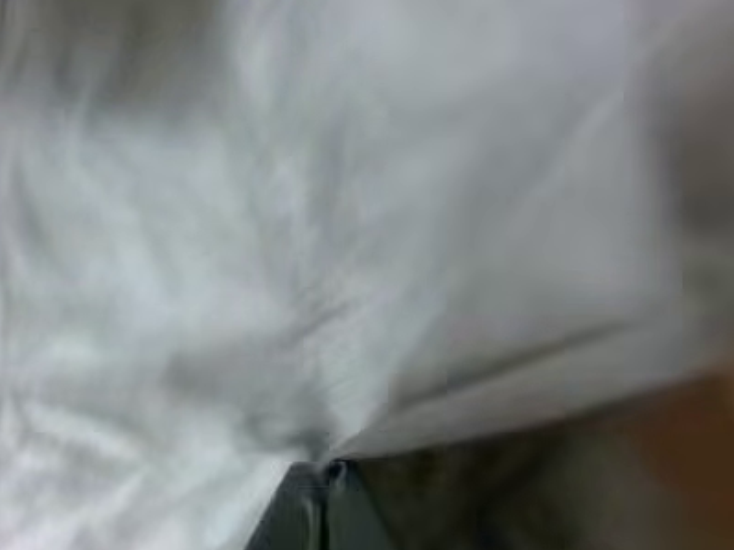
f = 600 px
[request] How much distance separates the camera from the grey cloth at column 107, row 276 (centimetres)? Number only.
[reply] 23.2
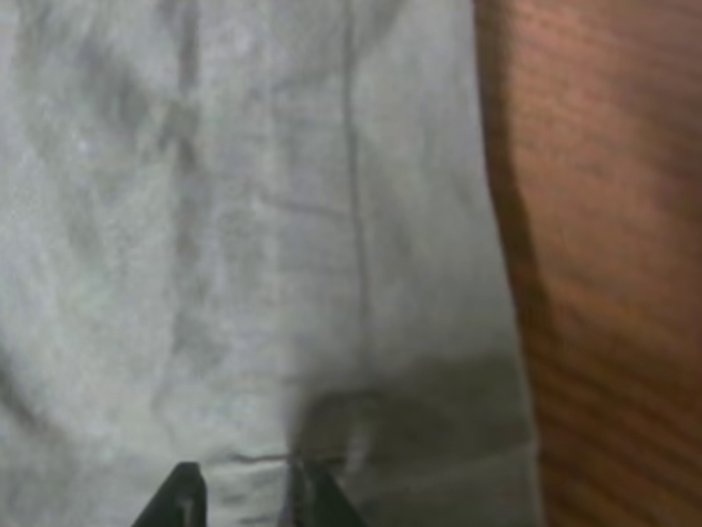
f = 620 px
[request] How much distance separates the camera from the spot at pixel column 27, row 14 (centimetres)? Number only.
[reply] 16.5
